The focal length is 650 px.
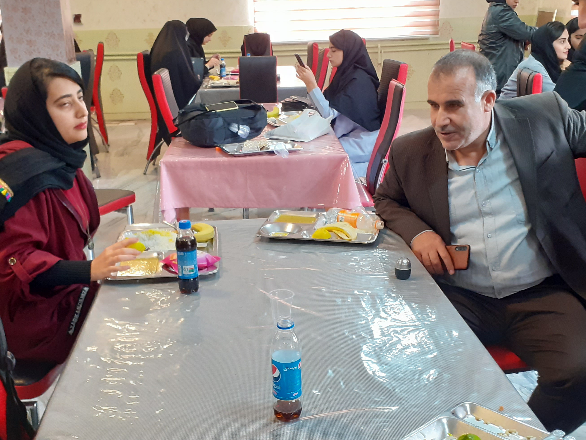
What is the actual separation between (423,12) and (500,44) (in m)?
2.60

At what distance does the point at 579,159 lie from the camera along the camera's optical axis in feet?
6.46

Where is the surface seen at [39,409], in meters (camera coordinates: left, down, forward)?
(0.85, 0.64, 2.12)

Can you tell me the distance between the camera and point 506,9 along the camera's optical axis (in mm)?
5790

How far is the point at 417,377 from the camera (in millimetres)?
1228

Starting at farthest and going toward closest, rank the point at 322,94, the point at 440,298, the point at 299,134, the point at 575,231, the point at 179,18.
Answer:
1. the point at 179,18
2. the point at 322,94
3. the point at 299,134
4. the point at 575,231
5. the point at 440,298

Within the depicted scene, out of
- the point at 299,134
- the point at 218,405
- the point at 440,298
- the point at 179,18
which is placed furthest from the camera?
the point at 179,18

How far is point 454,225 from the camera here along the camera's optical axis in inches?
77.1

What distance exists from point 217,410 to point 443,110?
1167 mm

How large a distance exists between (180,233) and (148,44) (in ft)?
22.4

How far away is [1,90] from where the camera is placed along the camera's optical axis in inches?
197

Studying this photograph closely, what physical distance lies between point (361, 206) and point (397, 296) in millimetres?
797

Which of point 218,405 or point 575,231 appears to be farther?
point 575,231

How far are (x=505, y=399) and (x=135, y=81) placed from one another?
7659mm

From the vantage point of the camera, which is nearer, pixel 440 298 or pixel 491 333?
pixel 440 298

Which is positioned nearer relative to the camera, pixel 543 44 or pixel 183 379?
pixel 183 379

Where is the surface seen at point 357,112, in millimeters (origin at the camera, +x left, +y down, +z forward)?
(-387, -647, 3954)

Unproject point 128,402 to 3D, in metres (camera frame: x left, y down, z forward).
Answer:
(0.30, 0.33, 1.14)

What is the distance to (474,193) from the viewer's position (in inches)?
76.0

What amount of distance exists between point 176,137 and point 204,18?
487cm

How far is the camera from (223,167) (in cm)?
297

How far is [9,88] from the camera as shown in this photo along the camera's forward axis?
201cm

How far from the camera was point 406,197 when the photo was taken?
205cm
